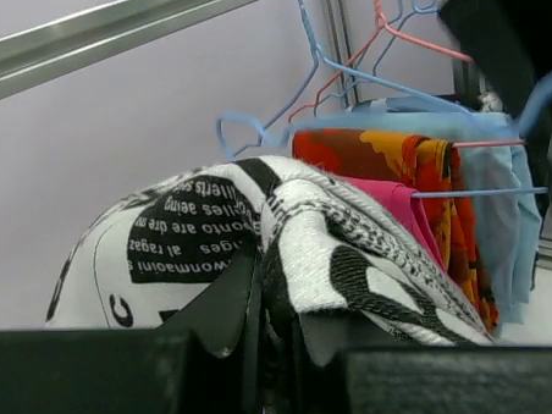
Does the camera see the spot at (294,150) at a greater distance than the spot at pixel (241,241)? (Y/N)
Y

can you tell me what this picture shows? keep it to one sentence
a gripper is holding up a black and white printed cloth in front of a rail where colourful fabrics hang on blue and red hangers.

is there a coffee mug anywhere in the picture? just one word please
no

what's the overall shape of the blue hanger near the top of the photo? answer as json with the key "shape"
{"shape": "triangular"}

